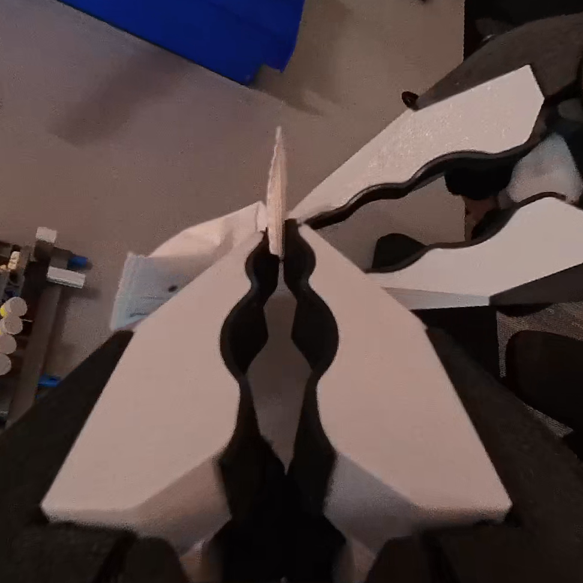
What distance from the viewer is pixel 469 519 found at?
6.4cm

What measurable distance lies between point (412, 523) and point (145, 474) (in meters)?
0.037

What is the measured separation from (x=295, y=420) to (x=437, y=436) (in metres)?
0.186

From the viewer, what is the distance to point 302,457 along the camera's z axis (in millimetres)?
234

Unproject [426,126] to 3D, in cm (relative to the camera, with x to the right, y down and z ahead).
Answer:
(4.6, -5.6, 16.5)

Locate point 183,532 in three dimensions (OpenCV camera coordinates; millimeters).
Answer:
(-15, 34, 67)

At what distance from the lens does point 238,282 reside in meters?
0.110

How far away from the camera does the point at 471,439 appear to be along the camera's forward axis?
7.5 centimetres

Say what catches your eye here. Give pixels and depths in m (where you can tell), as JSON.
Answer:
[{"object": "small white paper bag", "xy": [206, 250]}, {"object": "grey desk", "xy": [81, 100], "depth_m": 0.300}]

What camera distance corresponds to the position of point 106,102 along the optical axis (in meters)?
0.308

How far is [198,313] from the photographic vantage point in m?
0.101

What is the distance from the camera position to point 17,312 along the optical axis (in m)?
0.184

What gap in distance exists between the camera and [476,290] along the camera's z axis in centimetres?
16.2
